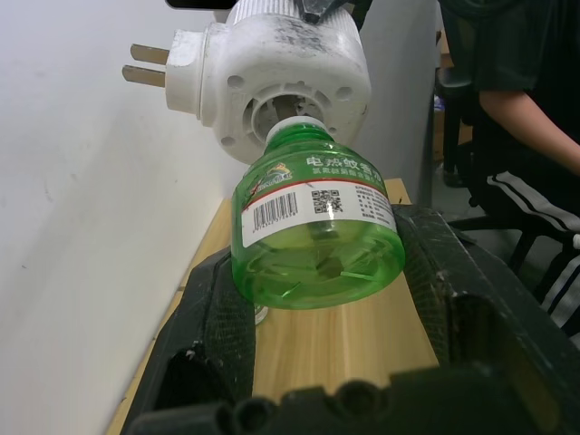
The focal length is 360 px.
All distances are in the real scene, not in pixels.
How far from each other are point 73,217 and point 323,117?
0.272 metres

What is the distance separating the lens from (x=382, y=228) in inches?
3.07

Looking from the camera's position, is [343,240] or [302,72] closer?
[343,240]

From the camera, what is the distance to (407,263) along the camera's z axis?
0.083m

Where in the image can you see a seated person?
(526, 119)

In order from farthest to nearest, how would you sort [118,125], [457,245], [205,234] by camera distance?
1. [205,234]
2. [118,125]
3. [457,245]

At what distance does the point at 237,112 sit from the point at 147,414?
0.089m

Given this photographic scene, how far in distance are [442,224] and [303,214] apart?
0.105ft

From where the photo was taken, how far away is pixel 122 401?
326mm

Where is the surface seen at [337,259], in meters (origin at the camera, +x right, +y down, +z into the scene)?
(0.011, 0.010, 0.081)

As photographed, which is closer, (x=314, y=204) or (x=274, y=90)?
(x=314, y=204)

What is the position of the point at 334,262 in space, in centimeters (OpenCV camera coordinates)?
(1.0, 1.0, 8.2)

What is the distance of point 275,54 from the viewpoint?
0.345 ft

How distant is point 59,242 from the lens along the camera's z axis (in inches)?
11.39

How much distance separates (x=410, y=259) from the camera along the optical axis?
0.262 ft

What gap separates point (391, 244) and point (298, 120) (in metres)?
0.045

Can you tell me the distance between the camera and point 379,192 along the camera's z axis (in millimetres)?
86

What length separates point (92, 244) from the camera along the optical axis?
0.326 m
